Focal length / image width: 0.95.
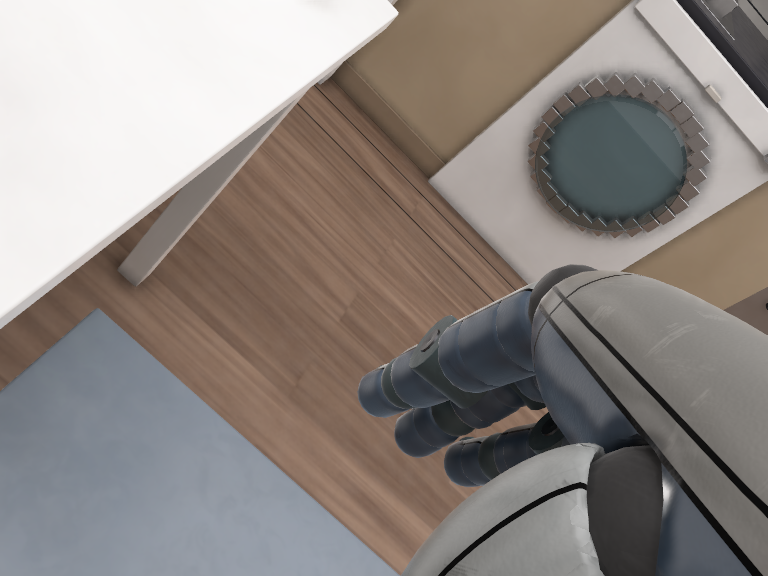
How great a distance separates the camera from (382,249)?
6.686 ft

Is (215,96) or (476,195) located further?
(476,195)

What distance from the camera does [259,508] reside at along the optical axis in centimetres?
86.4

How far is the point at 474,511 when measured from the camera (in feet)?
0.28

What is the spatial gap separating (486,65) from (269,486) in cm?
159.4

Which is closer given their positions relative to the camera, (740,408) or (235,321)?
(740,408)

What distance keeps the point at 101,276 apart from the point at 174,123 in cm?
86.9

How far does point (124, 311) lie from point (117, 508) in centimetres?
71.1

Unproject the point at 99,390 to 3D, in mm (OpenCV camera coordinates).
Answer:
(-314, 113, 810)

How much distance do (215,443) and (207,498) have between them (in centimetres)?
6.8

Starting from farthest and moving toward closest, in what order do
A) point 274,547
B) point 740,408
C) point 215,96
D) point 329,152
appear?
point 329,152 → point 274,547 → point 215,96 → point 740,408

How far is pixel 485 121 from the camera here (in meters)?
2.23

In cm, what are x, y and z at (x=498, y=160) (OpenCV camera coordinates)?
(35.2, -39.2, 225.2)

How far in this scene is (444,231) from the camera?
2293 millimetres

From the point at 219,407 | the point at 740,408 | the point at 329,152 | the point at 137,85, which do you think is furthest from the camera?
the point at 329,152

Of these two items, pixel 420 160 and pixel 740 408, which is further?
pixel 420 160

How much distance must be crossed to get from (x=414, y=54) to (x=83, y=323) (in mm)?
1603

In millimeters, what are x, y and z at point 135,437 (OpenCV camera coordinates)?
(-274, 165, 809)

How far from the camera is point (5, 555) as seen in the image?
67.1cm

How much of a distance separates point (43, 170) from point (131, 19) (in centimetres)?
21.5

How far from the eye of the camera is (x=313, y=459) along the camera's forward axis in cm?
151.9

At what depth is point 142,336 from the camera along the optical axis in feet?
4.61

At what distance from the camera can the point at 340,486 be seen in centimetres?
152.9
